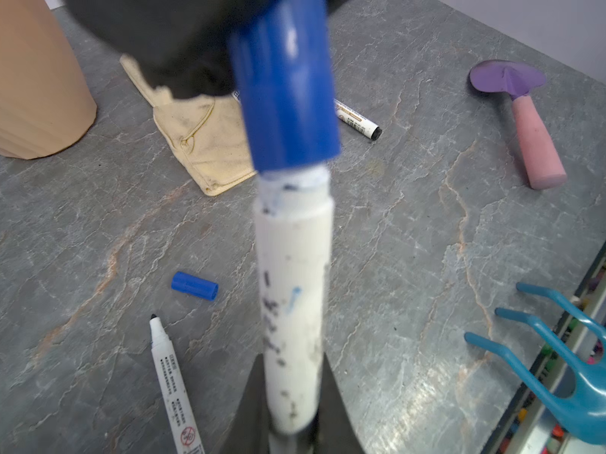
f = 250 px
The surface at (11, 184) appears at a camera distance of 22.9 cm.
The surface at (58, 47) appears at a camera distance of 20.5 cm.
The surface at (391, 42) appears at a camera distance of 37.8 cm.
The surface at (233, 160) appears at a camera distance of 25.4 cm.
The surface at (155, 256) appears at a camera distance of 21.2 cm.
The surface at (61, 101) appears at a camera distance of 21.9 cm.
